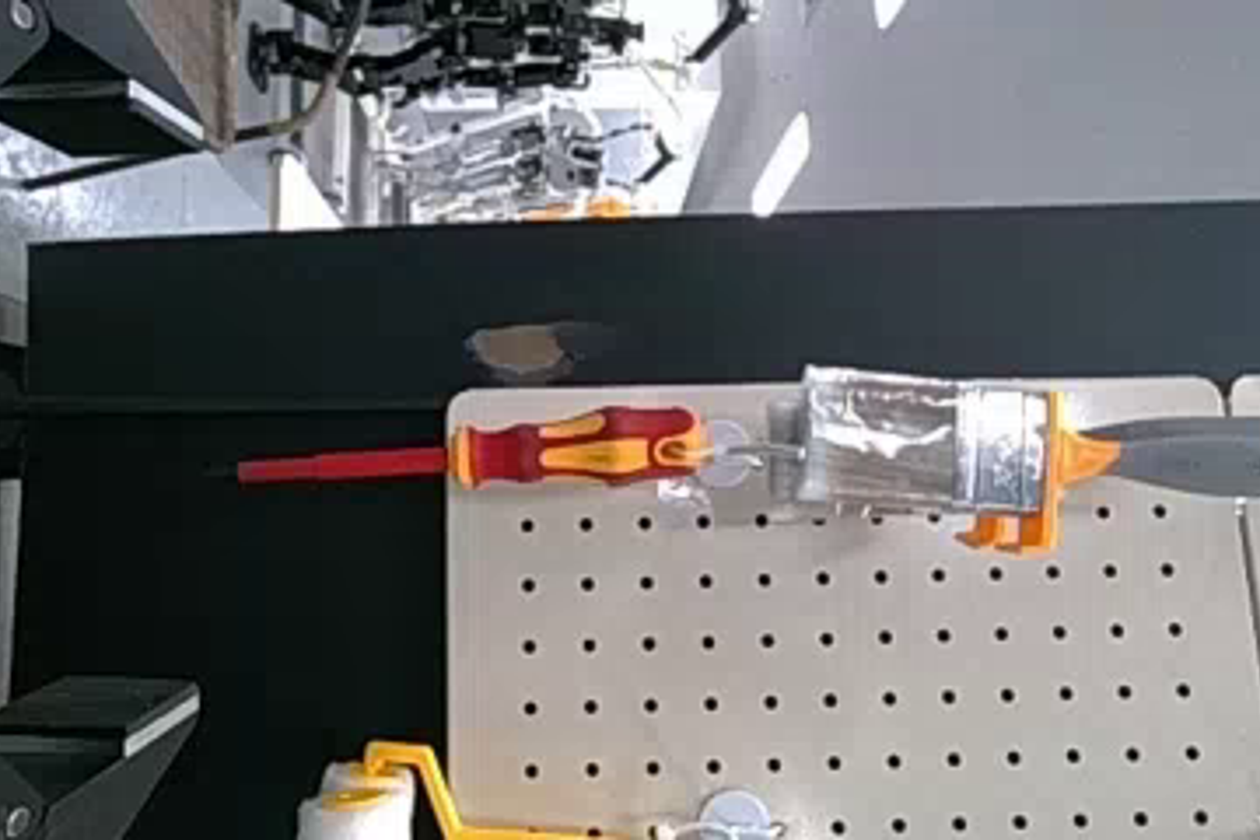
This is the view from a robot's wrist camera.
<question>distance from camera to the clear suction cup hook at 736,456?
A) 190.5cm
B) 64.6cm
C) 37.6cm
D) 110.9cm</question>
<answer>C</answer>
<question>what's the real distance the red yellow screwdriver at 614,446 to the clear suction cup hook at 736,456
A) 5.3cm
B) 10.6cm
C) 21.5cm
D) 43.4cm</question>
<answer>B</answer>
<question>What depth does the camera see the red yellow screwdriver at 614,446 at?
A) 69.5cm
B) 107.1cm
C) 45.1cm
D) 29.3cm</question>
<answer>D</answer>
